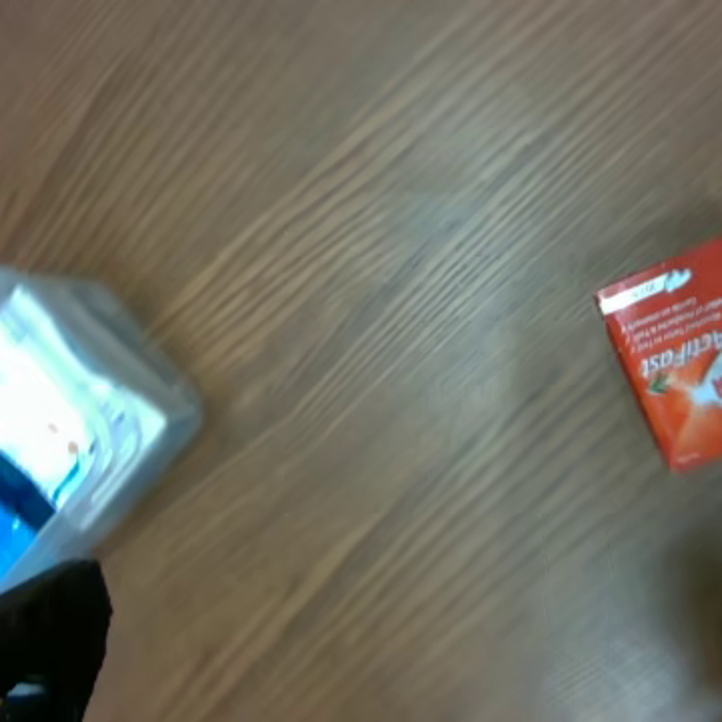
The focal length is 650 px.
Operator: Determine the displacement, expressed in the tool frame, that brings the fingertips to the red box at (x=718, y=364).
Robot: 132 mm right, 47 mm down and 181 mm forward
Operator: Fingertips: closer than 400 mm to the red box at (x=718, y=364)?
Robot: Yes
